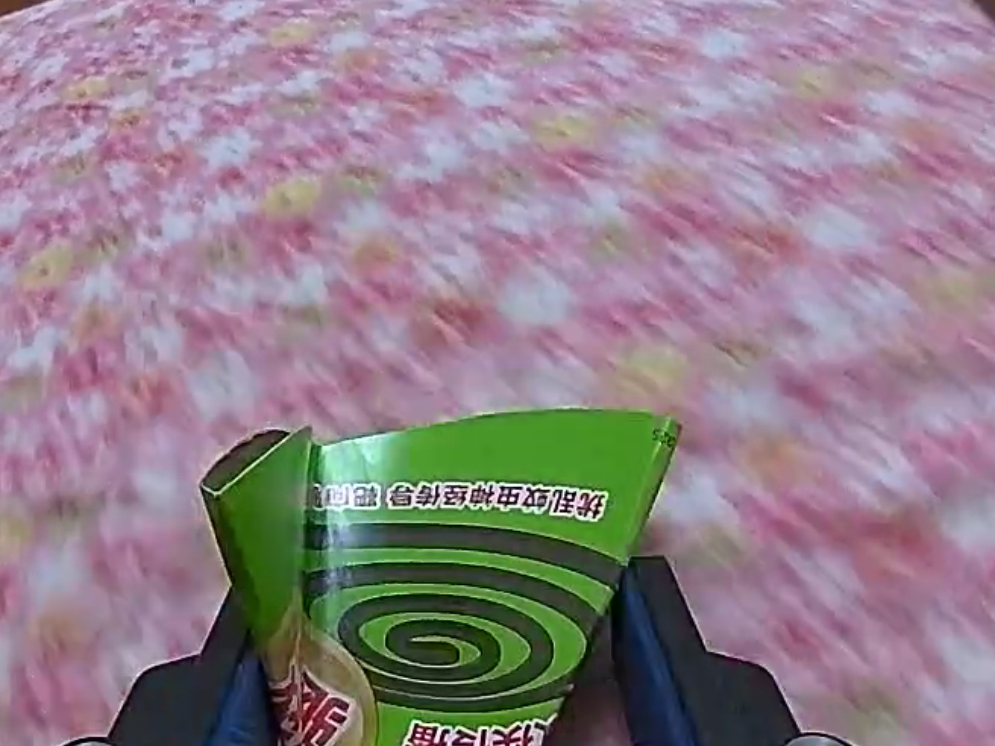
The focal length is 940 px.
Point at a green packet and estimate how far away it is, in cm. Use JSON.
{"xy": [426, 581], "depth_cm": 11.2}
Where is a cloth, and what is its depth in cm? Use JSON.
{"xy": [696, 150], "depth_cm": 19.3}
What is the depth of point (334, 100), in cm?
22.2
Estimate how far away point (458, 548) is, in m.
0.114
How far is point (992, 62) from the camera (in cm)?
20.3
